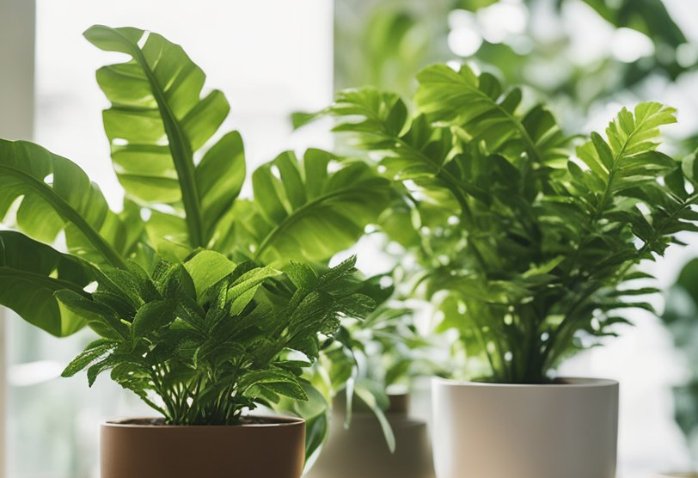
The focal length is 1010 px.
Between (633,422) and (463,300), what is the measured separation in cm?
148

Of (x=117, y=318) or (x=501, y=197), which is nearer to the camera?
(x=117, y=318)

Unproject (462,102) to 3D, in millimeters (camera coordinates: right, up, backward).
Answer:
(120, 144, -1078)

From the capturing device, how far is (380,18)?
1863 millimetres

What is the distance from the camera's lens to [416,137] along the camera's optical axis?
1.07 m

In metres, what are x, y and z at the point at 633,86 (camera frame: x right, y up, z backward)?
(0.56, 0.30, -2.02)

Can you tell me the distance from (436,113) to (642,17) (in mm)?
941

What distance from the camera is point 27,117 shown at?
1.40m

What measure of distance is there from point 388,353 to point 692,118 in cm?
142

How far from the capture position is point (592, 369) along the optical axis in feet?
7.73

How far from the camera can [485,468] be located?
1.07m

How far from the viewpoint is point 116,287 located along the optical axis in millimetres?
851

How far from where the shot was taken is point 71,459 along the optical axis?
1.56 metres

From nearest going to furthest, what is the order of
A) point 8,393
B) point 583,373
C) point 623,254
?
point 623,254, point 8,393, point 583,373

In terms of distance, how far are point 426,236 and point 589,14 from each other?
1.50 m

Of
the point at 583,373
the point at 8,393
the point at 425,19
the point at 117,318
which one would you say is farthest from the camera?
the point at 583,373

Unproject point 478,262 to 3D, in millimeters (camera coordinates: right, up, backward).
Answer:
(144, -26, -1127)

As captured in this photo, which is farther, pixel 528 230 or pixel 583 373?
pixel 583 373

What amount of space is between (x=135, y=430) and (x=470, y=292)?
1.31 ft

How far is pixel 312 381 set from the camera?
1.16 meters

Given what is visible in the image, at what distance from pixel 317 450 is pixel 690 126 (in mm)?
1659

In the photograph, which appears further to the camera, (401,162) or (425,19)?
(425,19)

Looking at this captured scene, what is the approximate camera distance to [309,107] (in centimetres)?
184
